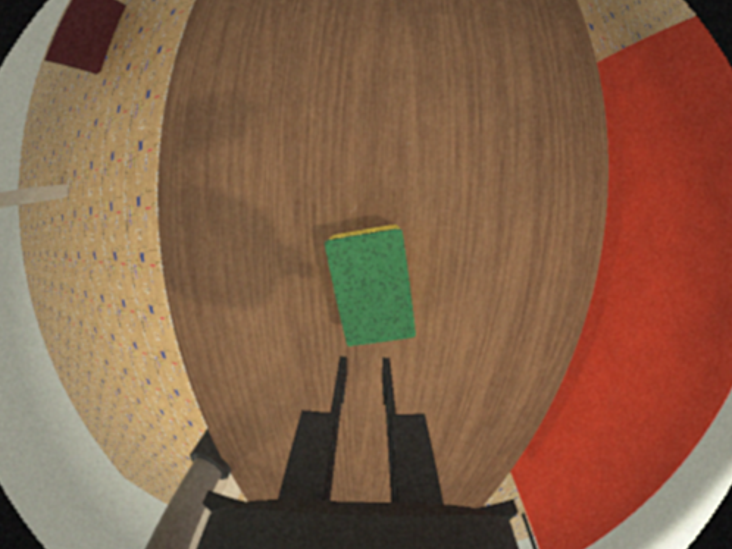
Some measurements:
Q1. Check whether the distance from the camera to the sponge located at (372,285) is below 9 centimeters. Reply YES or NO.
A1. NO.

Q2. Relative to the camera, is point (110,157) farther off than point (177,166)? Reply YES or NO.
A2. YES.

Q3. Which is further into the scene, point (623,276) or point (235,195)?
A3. Point (623,276).

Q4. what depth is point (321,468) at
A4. Approx. 6.6 centimeters.

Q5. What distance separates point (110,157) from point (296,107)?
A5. Approx. 169.7 centimeters.

